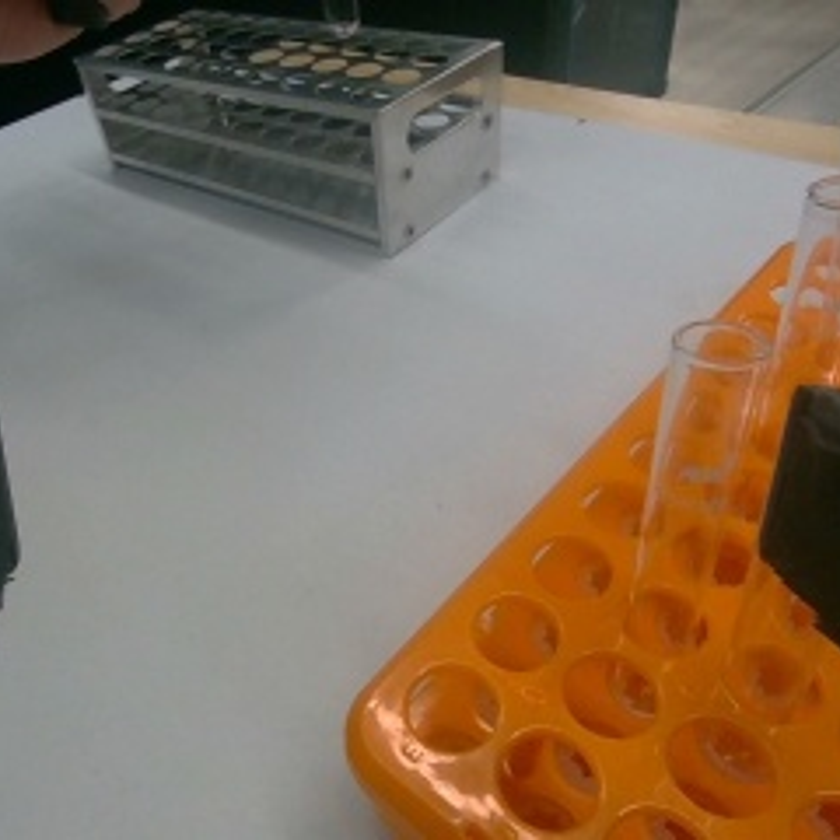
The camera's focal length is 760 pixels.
**Say the depth of the test tube seen at column 722, row 351. Answer in cm. Return JSON.**
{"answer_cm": 13.0}

**the test tube seen at column 722, row 351, width
Answer in cm. Return JSON.**
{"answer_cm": 1.4}

**what depth is the orange rack seen at column 530, row 733 at
Answer in cm. Return JSON.**
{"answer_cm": 14.9}

